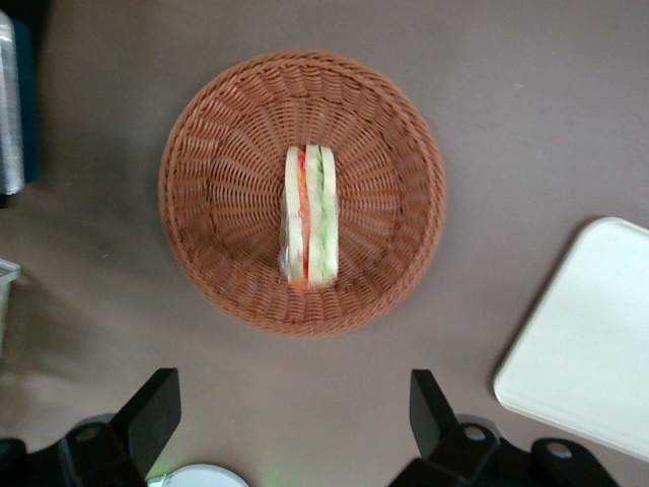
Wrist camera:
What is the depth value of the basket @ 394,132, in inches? 15.7 inches from the camera.
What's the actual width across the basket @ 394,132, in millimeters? roughly 293 millimeters
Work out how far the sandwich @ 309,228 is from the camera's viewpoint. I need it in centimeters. Roughly 36.5 centimeters from the viewpoint.
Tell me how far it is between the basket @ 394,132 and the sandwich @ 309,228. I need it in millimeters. roughly 135 millimeters
